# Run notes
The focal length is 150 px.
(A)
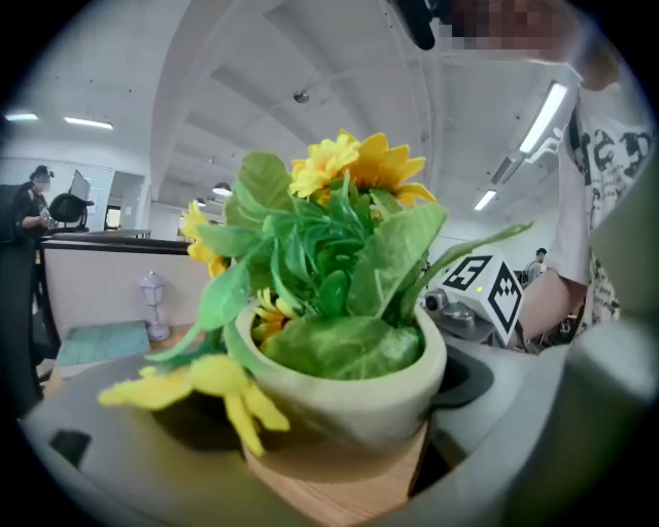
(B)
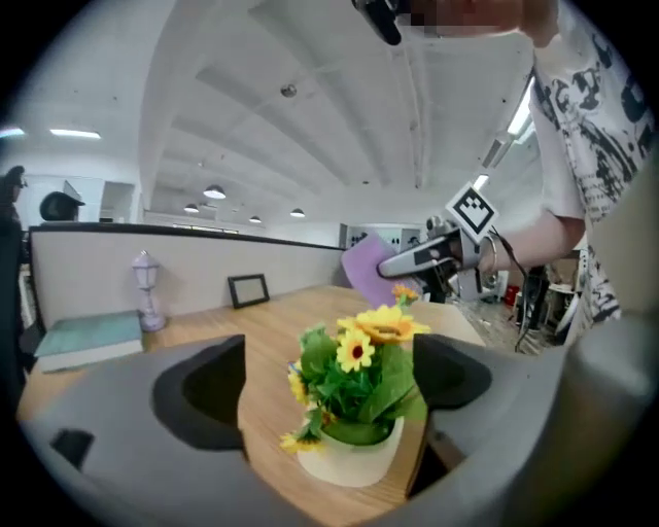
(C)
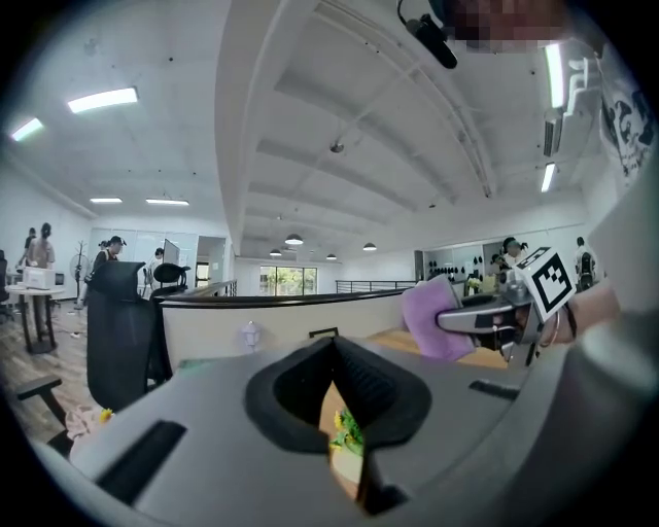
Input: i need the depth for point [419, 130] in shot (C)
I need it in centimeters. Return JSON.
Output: {"value_cm": 201}
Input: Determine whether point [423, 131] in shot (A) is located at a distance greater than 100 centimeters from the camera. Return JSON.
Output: {"value": true}
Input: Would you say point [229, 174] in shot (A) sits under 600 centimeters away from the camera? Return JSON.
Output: {"value": true}
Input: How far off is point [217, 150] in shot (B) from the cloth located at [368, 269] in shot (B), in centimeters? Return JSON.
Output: {"value_cm": 480}
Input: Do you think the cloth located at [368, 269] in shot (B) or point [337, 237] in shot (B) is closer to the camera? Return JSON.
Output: {"value": "cloth located at [368, 269] in shot (B)"}
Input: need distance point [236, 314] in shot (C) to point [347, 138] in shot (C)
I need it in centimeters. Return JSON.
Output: {"value_cm": 320}
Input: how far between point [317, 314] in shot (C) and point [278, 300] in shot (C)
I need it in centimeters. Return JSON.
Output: {"value_cm": 19}
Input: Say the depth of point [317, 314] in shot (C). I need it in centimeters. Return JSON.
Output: {"value_cm": 71}
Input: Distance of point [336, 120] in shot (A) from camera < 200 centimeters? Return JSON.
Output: {"value": false}
